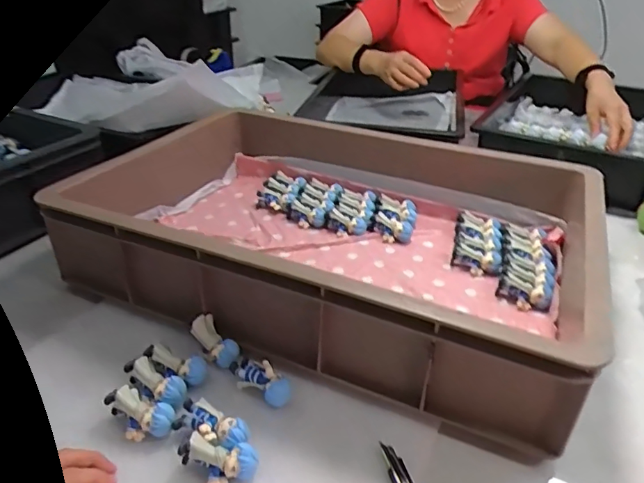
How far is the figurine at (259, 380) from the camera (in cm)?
47.2
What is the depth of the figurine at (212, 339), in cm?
50.8
